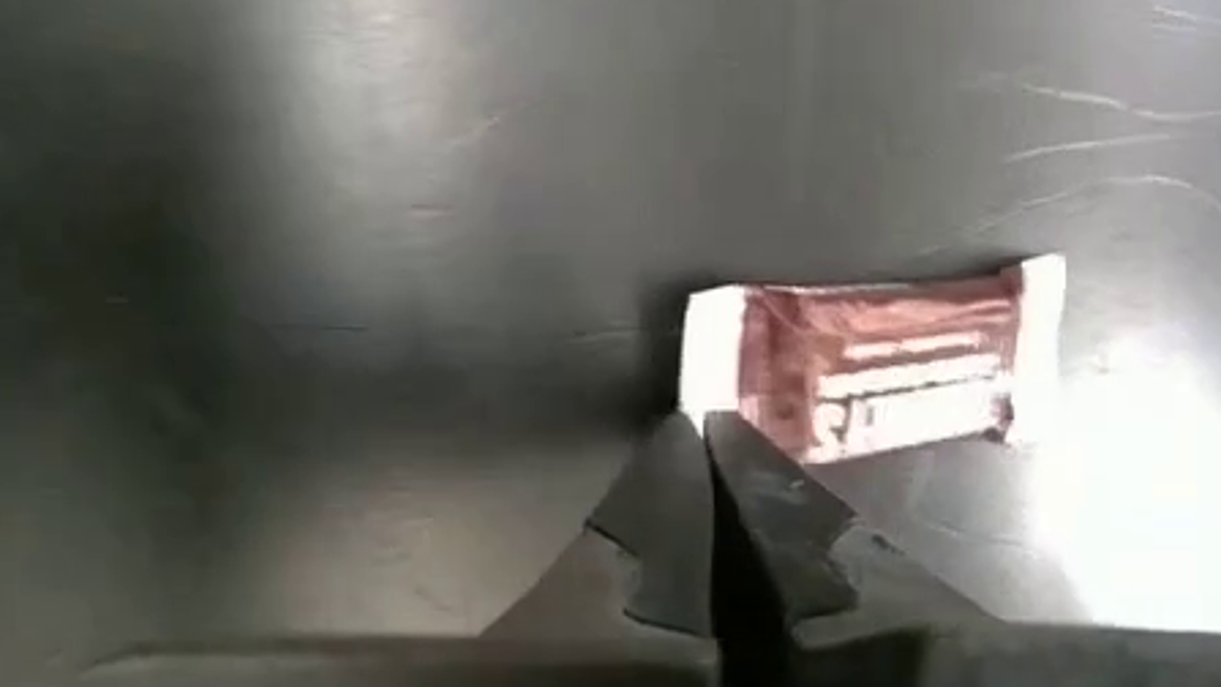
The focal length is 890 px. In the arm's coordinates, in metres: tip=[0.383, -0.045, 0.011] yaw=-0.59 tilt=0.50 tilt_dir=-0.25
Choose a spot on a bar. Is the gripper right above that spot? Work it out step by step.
Bar: at (709, 366)
Going straight down, the gripper lands at: (632, 422)
Gap right in the picture ≈ 0.006 m
Gap up in the picture ≈ 0.010 m
Picture right, in the arm's axes = (cos(yaw), sin(yaw)) = (cos(-0.59), sin(-0.59)) = (0.831, -0.556)
Picture up, in the arm's axes = (-sin(yaw), cos(yaw)) = (0.556, 0.831)
Move = gap right * picture right + gap up * picture up = 0.006 * (0.831, -0.556) + 0.010 * (0.556, 0.831) = (0.011, 0.005) m
Target = tip + move = (0.383, -0.045) + (0.011, 0.005) = (0.394, -0.040) m
Length of the move = sqrt(0.011^2 + 0.005^2) = 0.012 m
Lined up (within 0.02 m)? 0.012 < 0.02, so yes
